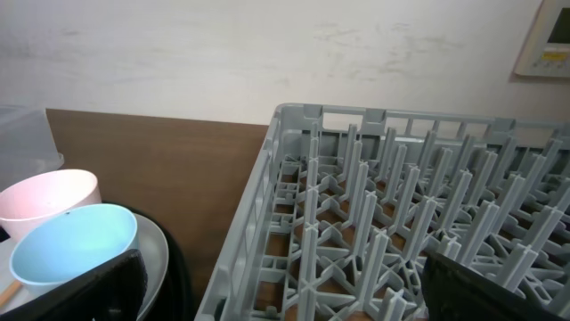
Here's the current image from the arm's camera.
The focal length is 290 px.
- Depth comparison between point (22, 38) and point (129, 176): which is farther?
- Point (22, 38).
- What's the distance from my viewpoint to point (180, 171)?
- 468 millimeters.
- Point (321, 37) vs point (549, 193): how much deeper into the scene is the first?
- 148 millimeters.
- If I drew a straight line from point (129, 176) to point (22, 38), how long would it be?
- 454 millimeters.
- Work out how far point (209, 184) is from the camera's viewpoint.
- 439 millimeters.
- Measure how far point (180, 171) and point (549, 193) are from each other.
- 541 millimeters.
- Work out how far point (97, 229) is from the camera's viewpoint.
- 239 millimeters.
